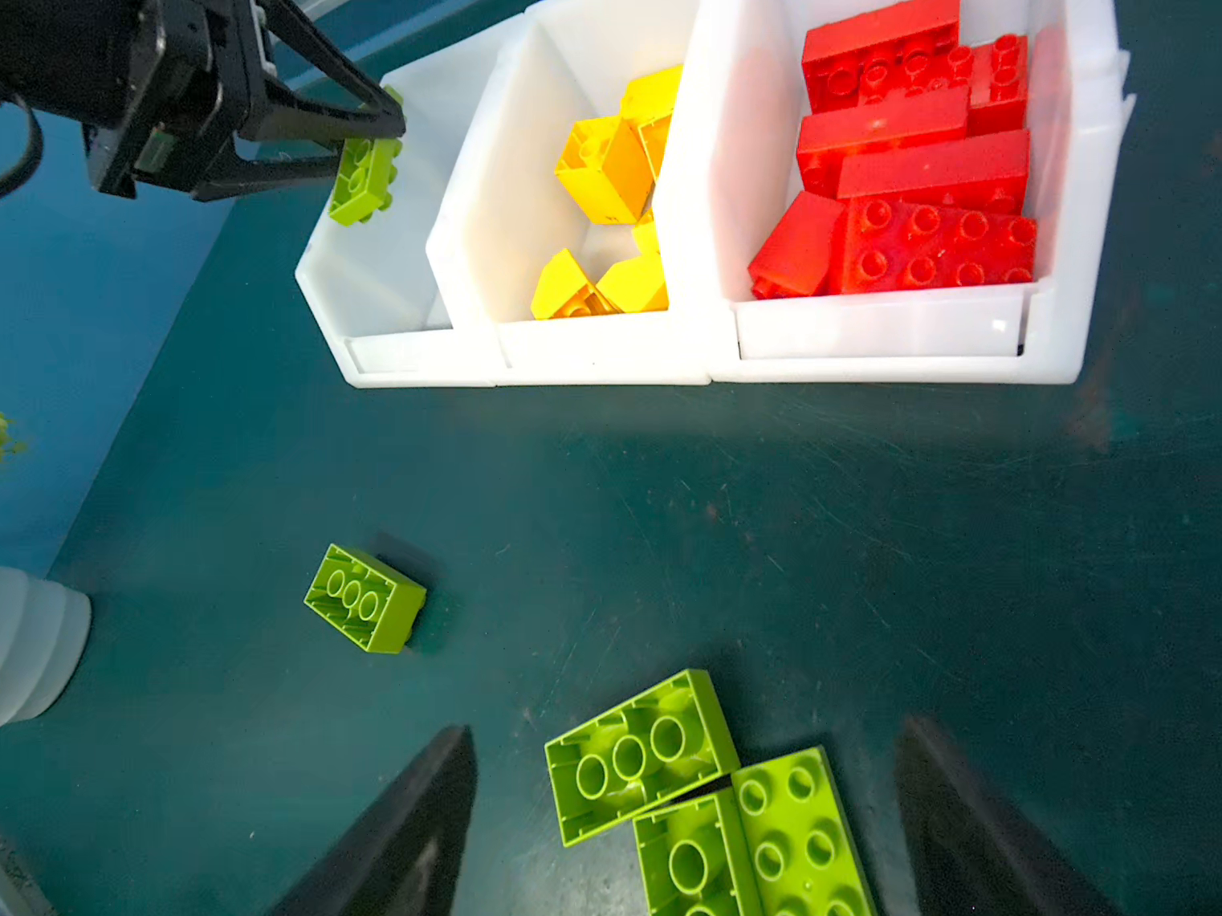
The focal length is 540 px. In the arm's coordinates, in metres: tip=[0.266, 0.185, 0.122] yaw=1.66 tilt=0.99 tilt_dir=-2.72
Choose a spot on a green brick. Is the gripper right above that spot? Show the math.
Green brick: pixel (818, 908)
Where the gripper would land: (801, 733)
Offset right in the image ≈ 0.002 m
Offset up in the image ≈ -0.042 m
Image right, in the arm's axes = (cos(yaw), sin(yaw)) = (cos(1.66), sin(1.66)) = (-0.089, 0.996)
Image up, in the arm's axes = (-sin(yaw), cos(yaw)) = (-0.996, -0.089)
Move = offset right · image right + offset up · image up = 0.002 · (-0.089, 0.996) + (-0.042) · (-0.996, -0.089) = (0.042, 0.006) m
Goal = tip + move = (0.266, 0.185) + (0.042, 0.006) = (0.308, 0.191) m
Distance to move = √(0.042² + 0.006²) = 0.042 m
Lined up (within 0.02 m)? 0.042 ≥ 0.02, so no
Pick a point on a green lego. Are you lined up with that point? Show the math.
Green lego: pixel (657, 744)
Where the gripper would land: (801, 733)
Offset right in the image ≈ -0.044 m
Offset up in the image ≈ -0.003 m
Image right, in the arm's axes = (cos(yaw), sin(yaw)) = (cos(1.66), sin(1.66)) = (-0.089, 0.996)
Image up, in the arm's axes = (-sin(yaw), cos(yaw)) = (-0.996, -0.089)
Move = offset right · image right + offset up · image up = -0.044 · (-0.089, 0.996) + (-0.003) · (-0.996, -0.089) = (0.007, -0.044) m
Goal = tip + move = (0.266, 0.185) + (0.007, -0.044) = (0.273, 0.141) m
Distance to move = √(0.007² + (-0.044)²) = 0.045 m
Lined up (within 0.02 m)? 0.045 ≥ 0.02, so no
